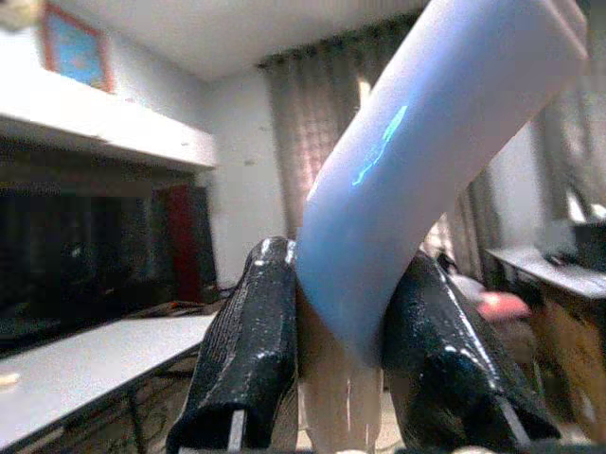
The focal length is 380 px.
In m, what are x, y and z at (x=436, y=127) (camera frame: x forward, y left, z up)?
(0.060, -0.021, 0.015)

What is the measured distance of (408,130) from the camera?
61 mm

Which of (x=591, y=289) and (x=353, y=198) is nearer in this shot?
(x=353, y=198)

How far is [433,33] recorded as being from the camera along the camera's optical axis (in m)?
0.061

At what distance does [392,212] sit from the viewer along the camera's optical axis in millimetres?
63

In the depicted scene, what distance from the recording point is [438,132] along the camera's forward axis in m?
0.061

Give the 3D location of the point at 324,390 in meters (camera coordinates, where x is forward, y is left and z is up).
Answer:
(0.081, -0.005, -0.035)

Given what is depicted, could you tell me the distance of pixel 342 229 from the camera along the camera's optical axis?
0.065m

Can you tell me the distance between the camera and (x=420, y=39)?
2.47 inches

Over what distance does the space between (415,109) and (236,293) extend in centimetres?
4.3

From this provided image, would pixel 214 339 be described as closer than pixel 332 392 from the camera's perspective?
Yes

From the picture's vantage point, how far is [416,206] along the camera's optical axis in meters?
0.063

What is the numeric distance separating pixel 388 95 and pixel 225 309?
0.045 m

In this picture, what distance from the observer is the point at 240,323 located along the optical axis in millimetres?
60

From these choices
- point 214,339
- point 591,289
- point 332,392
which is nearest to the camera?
point 214,339

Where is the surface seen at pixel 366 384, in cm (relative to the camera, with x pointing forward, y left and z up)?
(8.0, -1.4, -3.4)

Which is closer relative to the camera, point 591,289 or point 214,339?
point 214,339

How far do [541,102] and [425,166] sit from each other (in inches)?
0.90

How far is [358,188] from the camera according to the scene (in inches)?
2.50

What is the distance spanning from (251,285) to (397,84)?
4.2 centimetres

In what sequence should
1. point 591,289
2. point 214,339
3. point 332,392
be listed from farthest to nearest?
point 591,289
point 332,392
point 214,339

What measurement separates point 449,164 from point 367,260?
2.1 centimetres
